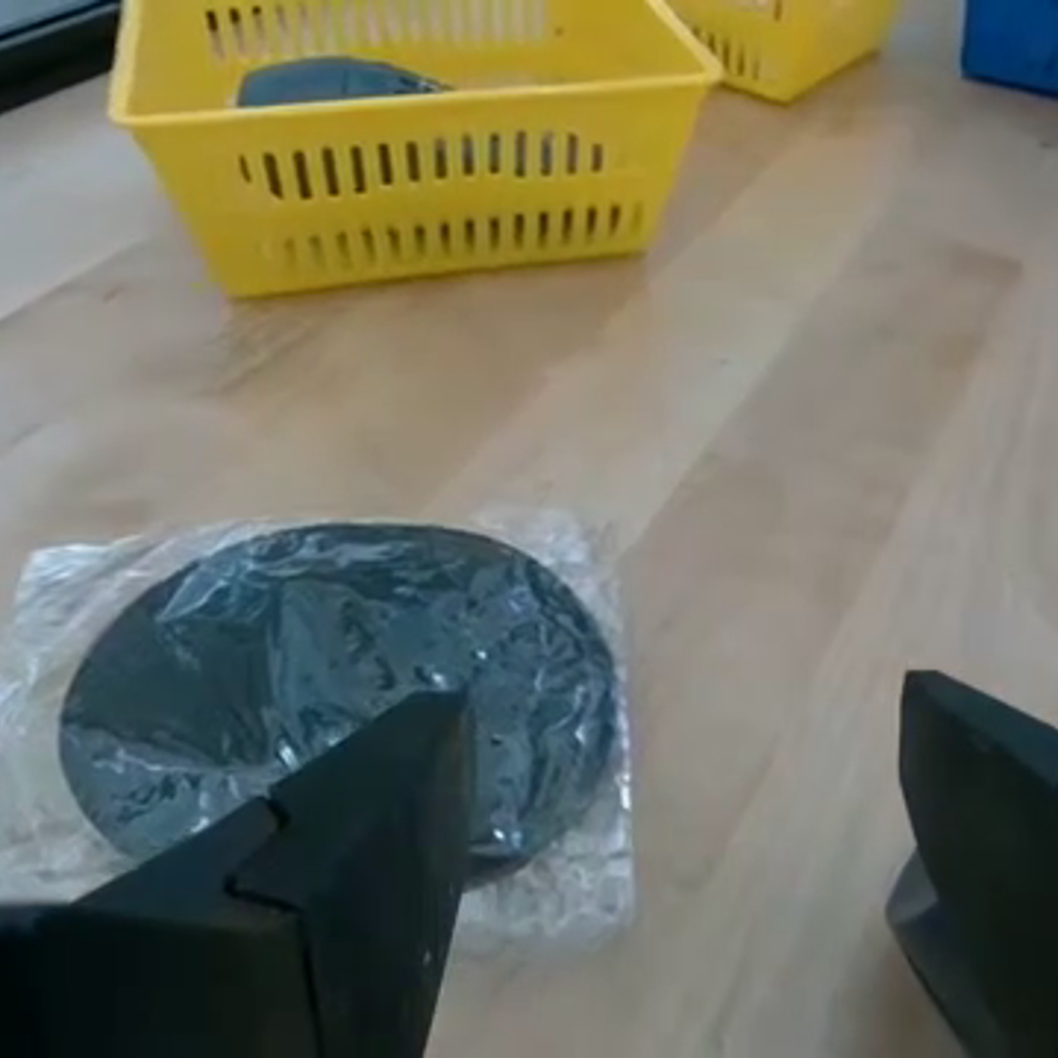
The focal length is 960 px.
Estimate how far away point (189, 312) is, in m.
0.269
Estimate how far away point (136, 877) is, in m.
0.063
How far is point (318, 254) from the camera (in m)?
0.262
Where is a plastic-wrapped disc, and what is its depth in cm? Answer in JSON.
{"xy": [327, 618], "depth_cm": 18.6}
